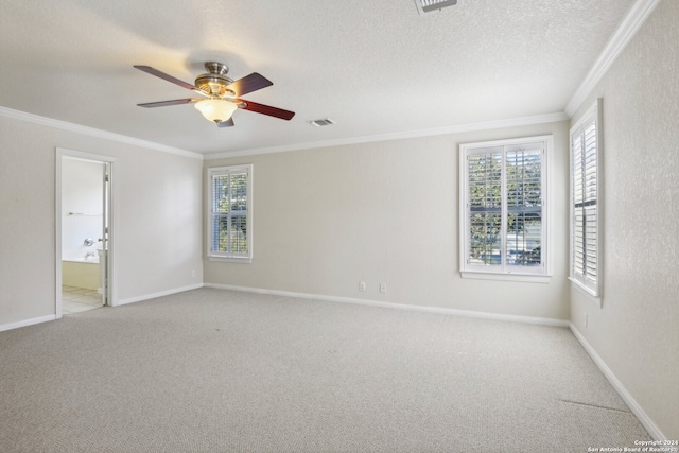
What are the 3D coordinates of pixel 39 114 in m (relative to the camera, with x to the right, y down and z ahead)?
(-3.58, -1.34, 4.15)

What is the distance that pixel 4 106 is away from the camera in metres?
3.89

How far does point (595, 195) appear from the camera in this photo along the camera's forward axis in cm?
313

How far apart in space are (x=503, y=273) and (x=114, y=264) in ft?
18.0

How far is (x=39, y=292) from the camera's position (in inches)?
171

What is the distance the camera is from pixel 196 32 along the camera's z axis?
239 centimetres

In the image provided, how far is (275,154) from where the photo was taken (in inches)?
236

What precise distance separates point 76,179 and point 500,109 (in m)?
8.45

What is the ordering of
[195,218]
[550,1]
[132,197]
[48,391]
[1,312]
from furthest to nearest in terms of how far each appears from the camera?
[195,218] → [132,197] → [1,312] → [48,391] → [550,1]

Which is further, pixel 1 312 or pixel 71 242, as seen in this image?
pixel 71 242

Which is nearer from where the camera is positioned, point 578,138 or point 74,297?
point 578,138

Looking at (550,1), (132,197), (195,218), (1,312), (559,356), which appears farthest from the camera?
(195,218)

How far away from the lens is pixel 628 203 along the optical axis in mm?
2406

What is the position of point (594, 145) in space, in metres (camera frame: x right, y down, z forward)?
(2.33, -0.74, 3.17)

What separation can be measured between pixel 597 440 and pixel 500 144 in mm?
3386

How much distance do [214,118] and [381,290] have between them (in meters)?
3.36

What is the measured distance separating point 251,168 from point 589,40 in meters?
5.00

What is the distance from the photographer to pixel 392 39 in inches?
99.0

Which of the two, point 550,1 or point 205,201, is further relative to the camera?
point 205,201

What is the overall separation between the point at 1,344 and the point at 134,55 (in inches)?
128

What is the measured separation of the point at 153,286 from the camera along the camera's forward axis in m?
5.75

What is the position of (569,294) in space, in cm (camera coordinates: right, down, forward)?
(272, 80, 411)

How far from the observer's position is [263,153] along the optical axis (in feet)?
20.0
